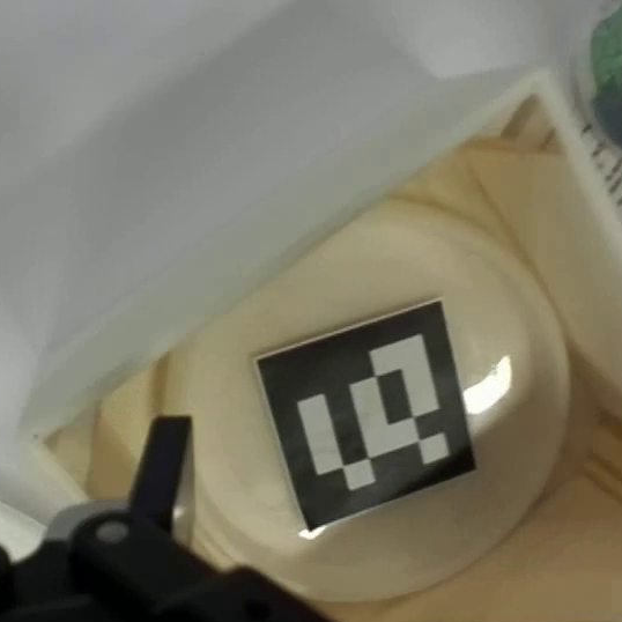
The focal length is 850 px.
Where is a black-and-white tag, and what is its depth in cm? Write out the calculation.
Pixel: (360, 385)
Endpoints: (280, 444), (460, 387)
Size in pixels = √((460 - 280)² + (444 - 387)²) = 189 px
Physical size ≈ 5.7 cm
Depth = focal length × physical size / size in pixels = 850 × 5.7 / 189 = 25.6 cm
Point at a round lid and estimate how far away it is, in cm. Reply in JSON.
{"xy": [360, 533], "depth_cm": 26.3}
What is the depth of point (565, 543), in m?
0.264
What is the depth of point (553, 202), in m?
0.223
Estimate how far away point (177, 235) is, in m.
0.233
